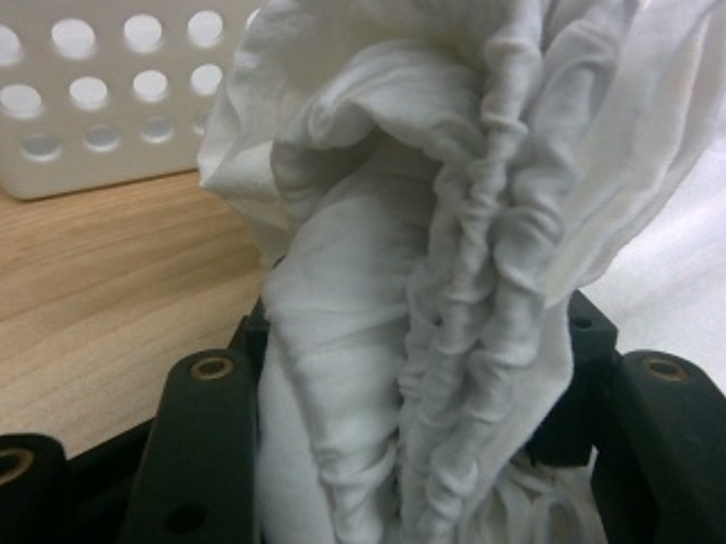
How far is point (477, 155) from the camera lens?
2.64 inches

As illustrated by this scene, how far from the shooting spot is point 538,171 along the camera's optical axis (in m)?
0.06

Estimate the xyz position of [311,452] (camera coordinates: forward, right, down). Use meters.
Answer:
(0.075, -0.008, 0.028)

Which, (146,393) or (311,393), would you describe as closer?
(311,393)

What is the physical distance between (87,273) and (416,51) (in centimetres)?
10.8

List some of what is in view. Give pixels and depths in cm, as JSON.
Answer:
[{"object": "crinkled fabric", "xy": [427, 329], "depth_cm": 7.7}]

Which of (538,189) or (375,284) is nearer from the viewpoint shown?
(538,189)

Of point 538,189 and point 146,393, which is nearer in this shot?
point 538,189

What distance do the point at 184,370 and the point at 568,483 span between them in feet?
0.21

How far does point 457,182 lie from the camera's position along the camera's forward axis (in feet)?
0.23

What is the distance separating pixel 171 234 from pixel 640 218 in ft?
0.41

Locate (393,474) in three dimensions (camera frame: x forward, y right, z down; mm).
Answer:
(78, 5, 32)

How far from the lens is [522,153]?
6.2 centimetres

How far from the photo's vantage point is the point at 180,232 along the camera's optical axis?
0.486ft

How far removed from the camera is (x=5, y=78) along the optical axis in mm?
110

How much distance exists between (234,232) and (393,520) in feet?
0.33

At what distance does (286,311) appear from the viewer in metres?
0.08

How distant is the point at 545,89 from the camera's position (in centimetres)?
6.0
